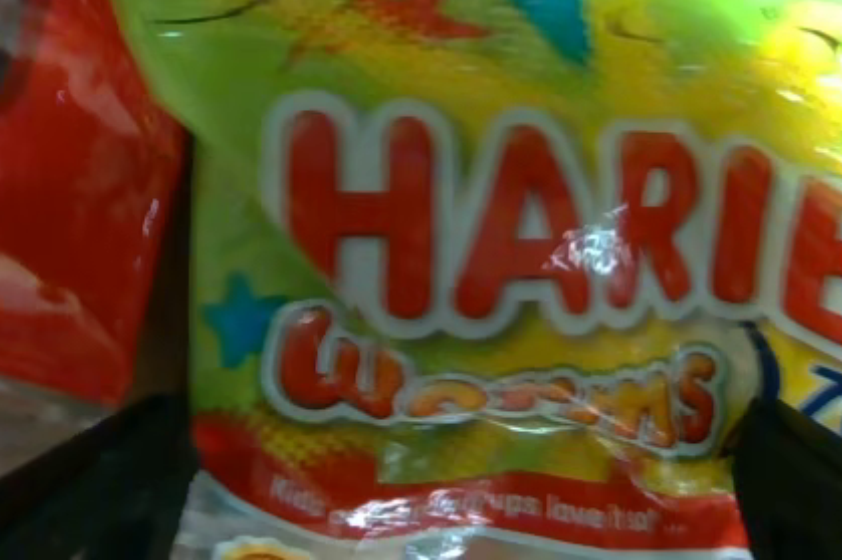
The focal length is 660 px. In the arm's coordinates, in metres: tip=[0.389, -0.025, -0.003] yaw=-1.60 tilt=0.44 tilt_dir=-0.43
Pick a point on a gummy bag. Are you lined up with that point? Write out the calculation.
Gummy bag: at (640, 177)
Spot straight below the gripper: (452, 430)
Error right in the picture ≈ 0.021 m
Error up in the picture ≈ 0.038 m
Picture right, in the arm's axes = (cos(yaw), sin(yaw)) = (cos(-1.60), sin(-1.60)) = (-0.029, -1.000)
Picture up, in the arm's axes = (-sin(yaw), cos(yaw)) = (1.000, -0.029)
Move = error right × picture right + error up × picture up = 0.021 × (-0.029, -1.000) + 0.038 × (1.000, -0.029) = (0.037, -0.022) m
Goal = tip + move = (0.389, -0.025) + (0.037, -0.022) = (0.426, -0.047) m
Length of the move = √(0.037² + (-0.022)²) = 0.043 m
Lined up (within 0.02 m)? 0.043 ≥ 0.02, so no
